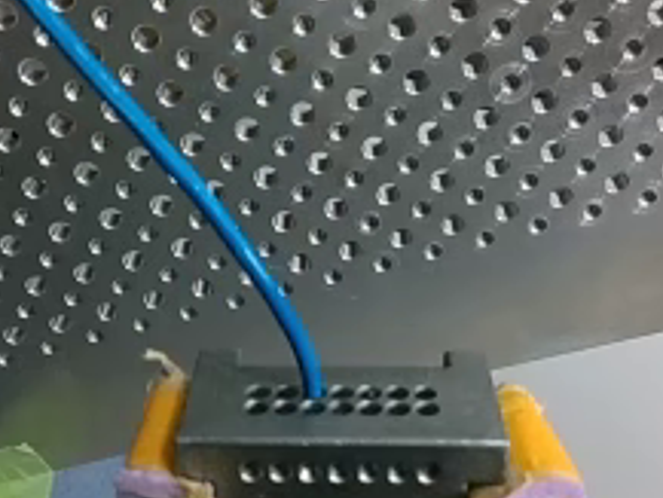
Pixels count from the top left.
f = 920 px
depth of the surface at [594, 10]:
29.8 cm.
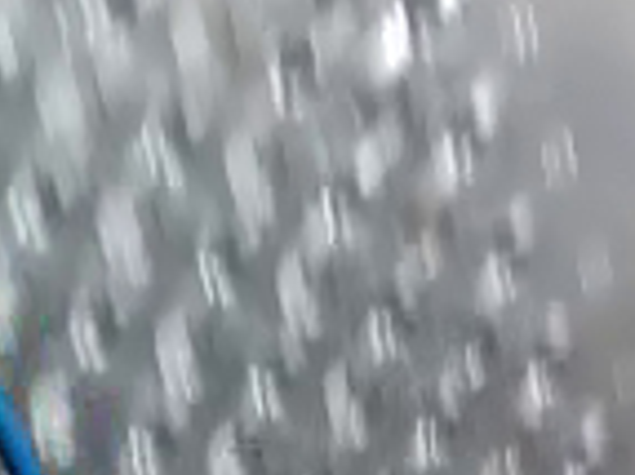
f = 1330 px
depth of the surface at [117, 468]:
18.4 cm.
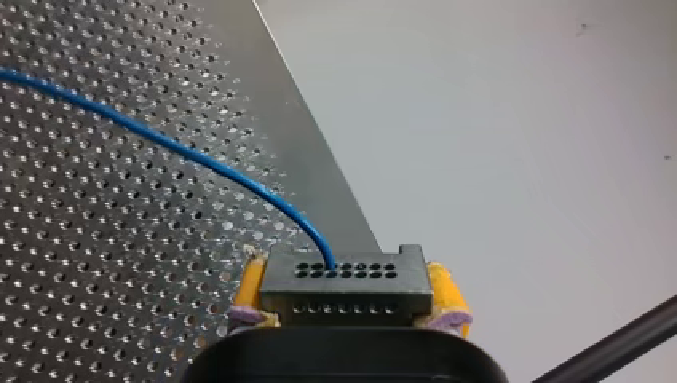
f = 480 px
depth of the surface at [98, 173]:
42.0 cm.
